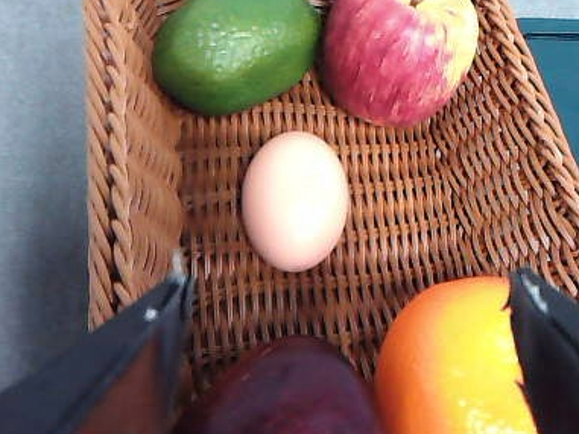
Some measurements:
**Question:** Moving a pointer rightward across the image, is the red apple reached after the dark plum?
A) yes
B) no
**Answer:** A

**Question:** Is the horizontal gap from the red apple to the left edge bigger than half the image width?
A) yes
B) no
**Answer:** A

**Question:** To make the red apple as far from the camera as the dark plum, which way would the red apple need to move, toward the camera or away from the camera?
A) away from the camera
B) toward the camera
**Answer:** B

